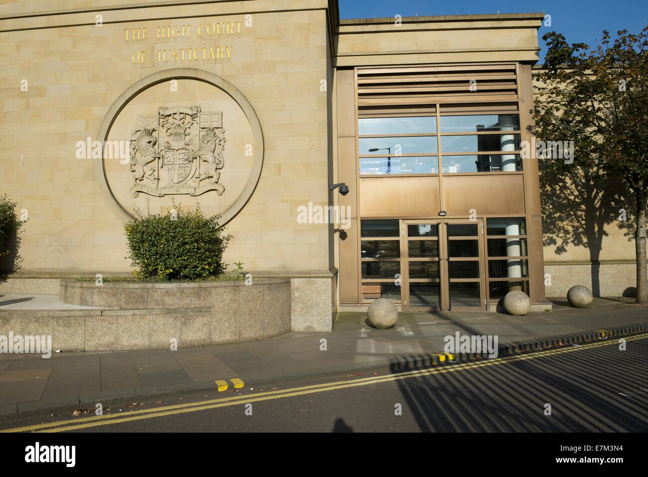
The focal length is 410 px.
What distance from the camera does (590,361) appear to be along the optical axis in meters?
7.59

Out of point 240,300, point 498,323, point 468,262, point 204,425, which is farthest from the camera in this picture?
point 468,262

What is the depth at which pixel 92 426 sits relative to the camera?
4840 millimetres

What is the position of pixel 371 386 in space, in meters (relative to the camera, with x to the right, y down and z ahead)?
(0.74, 2.29, 6.30)

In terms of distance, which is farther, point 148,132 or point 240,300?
point 148,132

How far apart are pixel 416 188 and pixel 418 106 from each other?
116 inches

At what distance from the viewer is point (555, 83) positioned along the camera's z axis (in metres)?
15.2

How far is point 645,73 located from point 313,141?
418 inches

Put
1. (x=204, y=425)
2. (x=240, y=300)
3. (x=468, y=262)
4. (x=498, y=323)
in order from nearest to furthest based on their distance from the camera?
(x=204, y=425) < (x=240, y=300) < (x=498, y=323) < (x=468, y=262)

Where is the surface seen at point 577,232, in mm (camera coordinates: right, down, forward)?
(9766, -230, 15695)

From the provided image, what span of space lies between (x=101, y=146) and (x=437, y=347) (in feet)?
34.9

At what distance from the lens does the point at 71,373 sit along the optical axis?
6637mm

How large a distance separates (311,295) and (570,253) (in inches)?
438

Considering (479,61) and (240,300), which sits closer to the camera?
(240,300)

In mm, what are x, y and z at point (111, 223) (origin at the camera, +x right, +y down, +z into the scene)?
(-6041, -426, 11625)

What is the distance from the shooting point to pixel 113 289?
8812mm

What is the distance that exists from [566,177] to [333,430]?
15179mm

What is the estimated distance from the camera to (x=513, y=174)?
46.0ft

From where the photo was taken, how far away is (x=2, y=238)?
38.4 ft

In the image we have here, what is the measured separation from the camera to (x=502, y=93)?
47.0 ft

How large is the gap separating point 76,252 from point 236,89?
6.56 metres

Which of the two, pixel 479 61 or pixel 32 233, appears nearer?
pixel 32 233

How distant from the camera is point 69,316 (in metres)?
8.12
